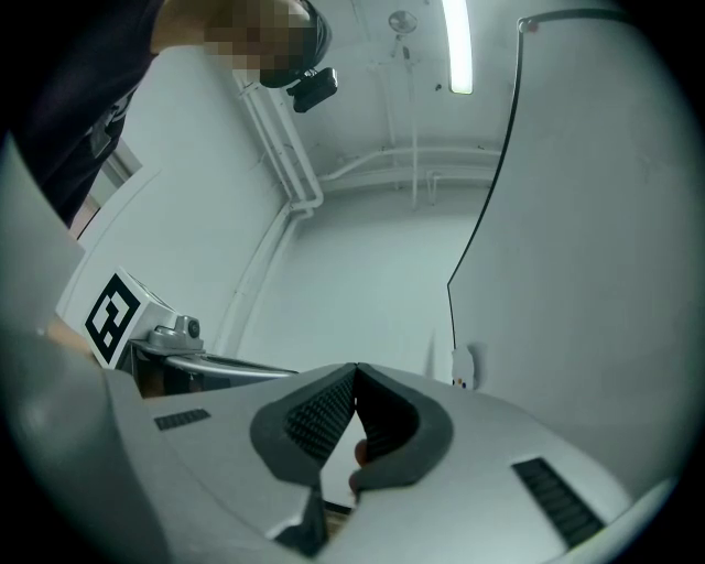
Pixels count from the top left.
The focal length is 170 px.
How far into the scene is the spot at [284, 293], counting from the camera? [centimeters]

175.1 centimeters

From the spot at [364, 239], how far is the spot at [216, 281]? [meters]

1.534 meters

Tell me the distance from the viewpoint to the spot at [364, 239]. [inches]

75.5 inches

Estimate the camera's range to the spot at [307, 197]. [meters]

1.940 meters

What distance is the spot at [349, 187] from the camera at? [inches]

99.5 inches

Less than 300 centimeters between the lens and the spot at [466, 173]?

Yes

